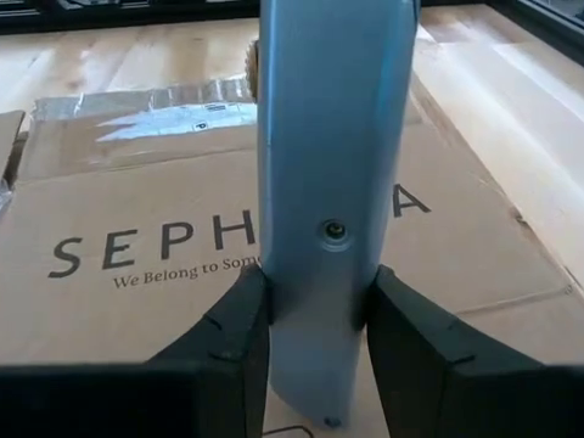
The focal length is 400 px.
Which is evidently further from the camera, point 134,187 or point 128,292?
point 134,187

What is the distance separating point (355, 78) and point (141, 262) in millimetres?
142

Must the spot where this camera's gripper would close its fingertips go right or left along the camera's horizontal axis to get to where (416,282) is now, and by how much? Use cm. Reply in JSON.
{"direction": "right", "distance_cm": 4.5}

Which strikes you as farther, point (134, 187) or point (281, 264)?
point (134, 187)

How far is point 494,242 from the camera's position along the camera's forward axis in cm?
18.4

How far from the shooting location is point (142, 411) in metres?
0.035

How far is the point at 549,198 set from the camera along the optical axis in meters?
0.213

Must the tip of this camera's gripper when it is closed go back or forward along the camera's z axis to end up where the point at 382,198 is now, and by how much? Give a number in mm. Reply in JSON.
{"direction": "back", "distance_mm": 24}

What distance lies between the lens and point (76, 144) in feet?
0.837

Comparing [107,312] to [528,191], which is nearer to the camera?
[107,312]

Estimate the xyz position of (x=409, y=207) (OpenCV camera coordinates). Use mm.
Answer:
(60, -6, 204)

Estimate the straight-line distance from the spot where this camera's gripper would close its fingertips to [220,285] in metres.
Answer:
0.077

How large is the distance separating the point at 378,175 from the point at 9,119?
0.307m

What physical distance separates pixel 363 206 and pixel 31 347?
143 millimetres

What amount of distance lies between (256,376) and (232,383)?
0.020 m

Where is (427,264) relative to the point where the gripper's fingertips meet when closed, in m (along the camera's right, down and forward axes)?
(0.052, 0.002, 0.066)

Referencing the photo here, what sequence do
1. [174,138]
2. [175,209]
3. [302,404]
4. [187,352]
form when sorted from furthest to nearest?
[174,138]
[175,209]
[302,404]
[187,352]

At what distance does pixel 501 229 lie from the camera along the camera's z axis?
19.0cm

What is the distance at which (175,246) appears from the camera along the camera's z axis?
0.619ft

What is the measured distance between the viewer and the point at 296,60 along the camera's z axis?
7.4 centimetres

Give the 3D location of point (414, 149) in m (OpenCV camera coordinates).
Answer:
(0.074, -0.043, 0.243)

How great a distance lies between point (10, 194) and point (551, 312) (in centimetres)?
27.3

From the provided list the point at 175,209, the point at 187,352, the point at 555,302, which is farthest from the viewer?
the point at 175,209

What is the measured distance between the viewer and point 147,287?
0.561 ft

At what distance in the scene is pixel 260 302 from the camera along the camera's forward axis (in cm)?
8.1

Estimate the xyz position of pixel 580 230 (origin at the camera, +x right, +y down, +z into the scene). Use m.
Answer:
(0.141, 0.006, 0.195)
